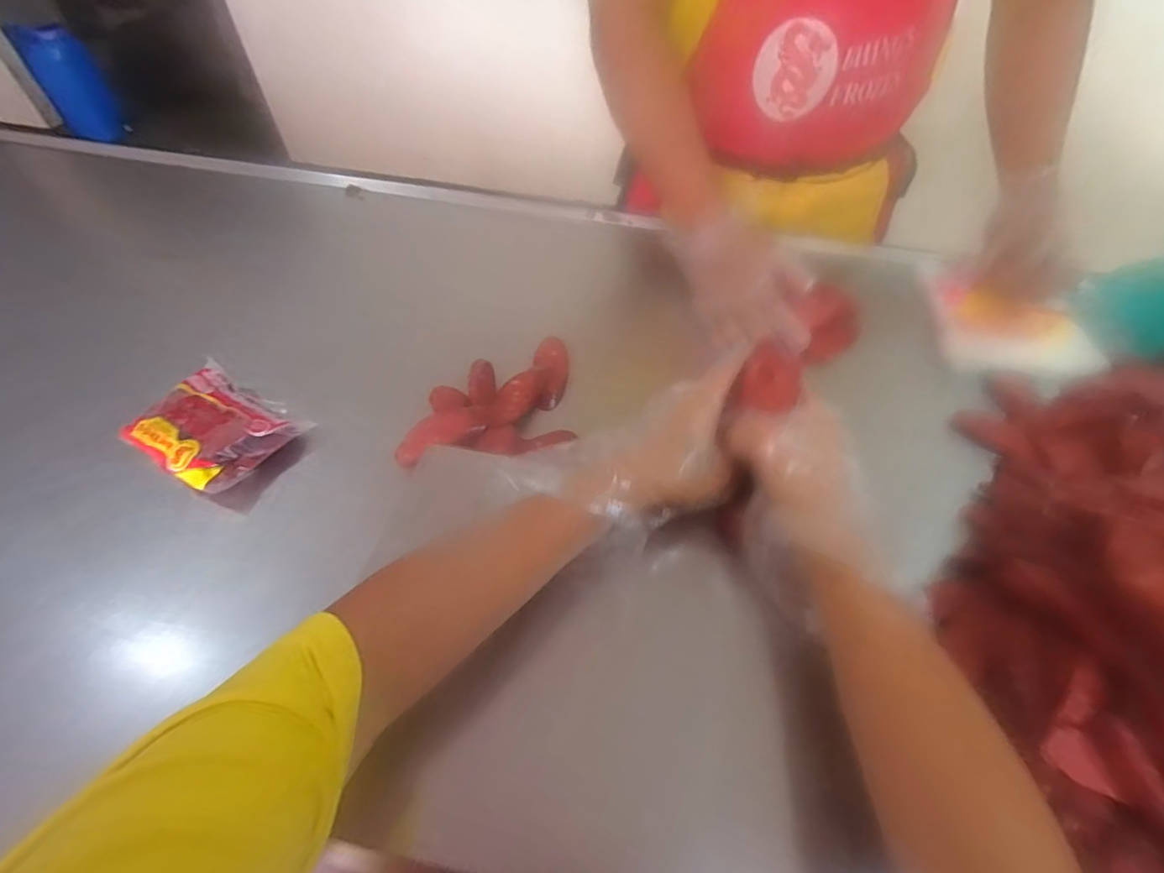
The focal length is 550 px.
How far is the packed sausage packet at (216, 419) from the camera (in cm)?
54.4
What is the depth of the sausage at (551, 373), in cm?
62.7
